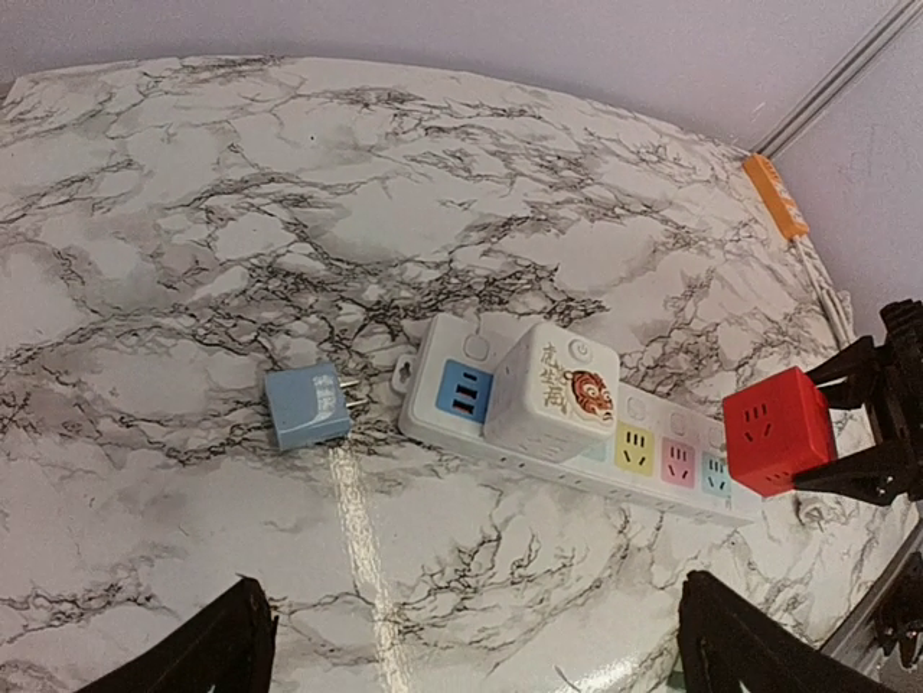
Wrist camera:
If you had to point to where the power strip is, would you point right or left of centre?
right

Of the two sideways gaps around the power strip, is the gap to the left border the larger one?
yes

